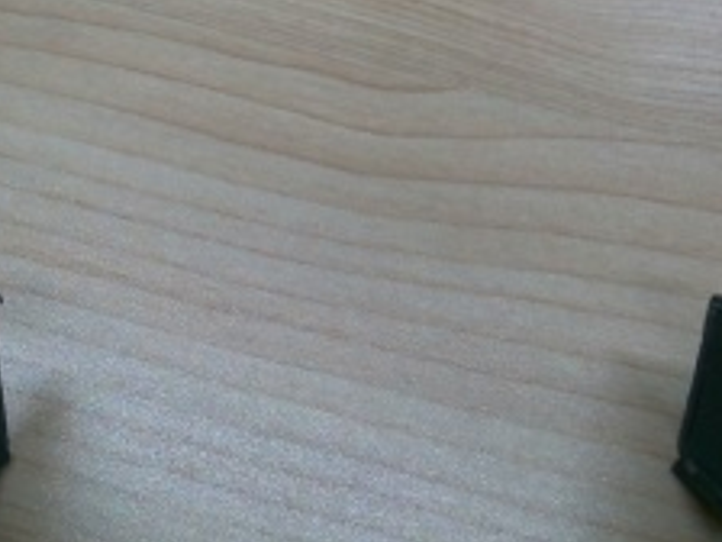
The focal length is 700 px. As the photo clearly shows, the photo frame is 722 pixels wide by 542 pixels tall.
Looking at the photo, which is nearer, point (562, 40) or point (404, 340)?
point (404, 340)

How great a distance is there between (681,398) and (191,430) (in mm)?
69

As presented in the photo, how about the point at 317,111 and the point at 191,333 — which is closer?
the point at 191,333

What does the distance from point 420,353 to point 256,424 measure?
2.6cm

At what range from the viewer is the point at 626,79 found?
131mm

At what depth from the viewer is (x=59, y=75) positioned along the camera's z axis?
0.12 m

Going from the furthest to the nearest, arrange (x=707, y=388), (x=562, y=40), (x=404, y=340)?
1. (x=562, y=40)
2. (x=404, y=340)
3. (x=707, y=388)

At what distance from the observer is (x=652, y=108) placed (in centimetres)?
12.8

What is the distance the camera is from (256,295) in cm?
10.5

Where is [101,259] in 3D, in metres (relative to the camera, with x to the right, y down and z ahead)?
(-0.040, -0.002, 0.105)

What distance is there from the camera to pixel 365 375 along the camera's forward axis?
10.1 cm

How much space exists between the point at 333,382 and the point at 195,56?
6.6 centimetres

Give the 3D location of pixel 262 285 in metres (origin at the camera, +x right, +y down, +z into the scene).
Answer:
(-0.015, 0.002, 0.106)

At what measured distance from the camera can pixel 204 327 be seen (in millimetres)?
102

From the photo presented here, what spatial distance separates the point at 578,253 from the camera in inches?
4.47

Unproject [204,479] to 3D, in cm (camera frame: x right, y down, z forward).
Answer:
(-2.1, 2.8, 9.2)

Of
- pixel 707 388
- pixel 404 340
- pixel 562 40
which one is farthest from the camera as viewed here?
pixel 562 40

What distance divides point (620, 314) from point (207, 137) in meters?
0.07

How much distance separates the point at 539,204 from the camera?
0.12 metres

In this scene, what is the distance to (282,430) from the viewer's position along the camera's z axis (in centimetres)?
9.6

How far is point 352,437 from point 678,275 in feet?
0.19
